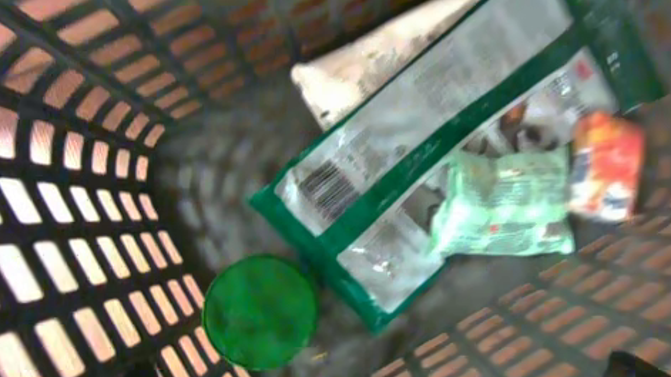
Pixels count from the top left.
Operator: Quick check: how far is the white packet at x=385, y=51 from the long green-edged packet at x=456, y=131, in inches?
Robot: 3.0 in.
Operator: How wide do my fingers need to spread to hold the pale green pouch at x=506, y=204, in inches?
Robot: 3.8 in.
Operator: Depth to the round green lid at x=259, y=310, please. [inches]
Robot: 10.6 in.
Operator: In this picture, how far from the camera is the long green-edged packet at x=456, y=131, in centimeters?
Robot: 34.1 cm.
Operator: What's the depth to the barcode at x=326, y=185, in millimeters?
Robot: 332 mm.
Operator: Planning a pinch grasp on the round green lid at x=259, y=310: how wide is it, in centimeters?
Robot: 6.6 cm.
